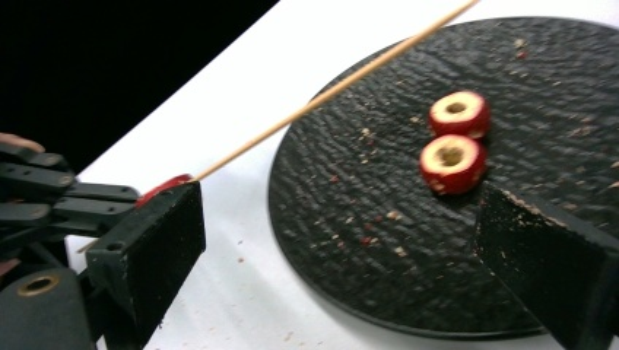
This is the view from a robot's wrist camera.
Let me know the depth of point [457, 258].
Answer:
137 millimetres or so.
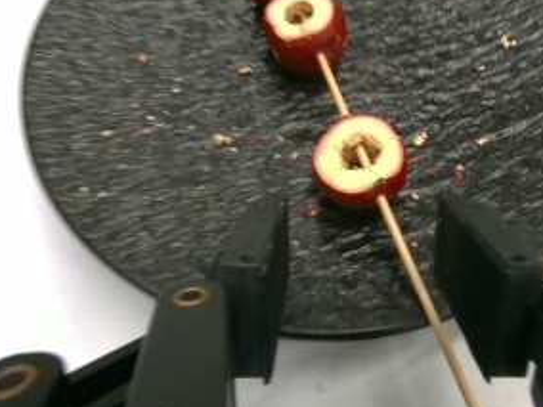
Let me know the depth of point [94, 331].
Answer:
137 millimetres or so.
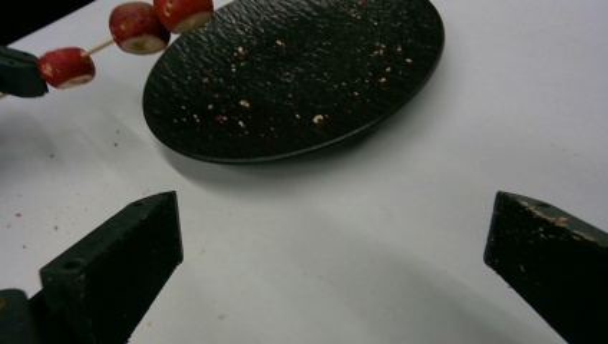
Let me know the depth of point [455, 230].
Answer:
137 millimetres or so.
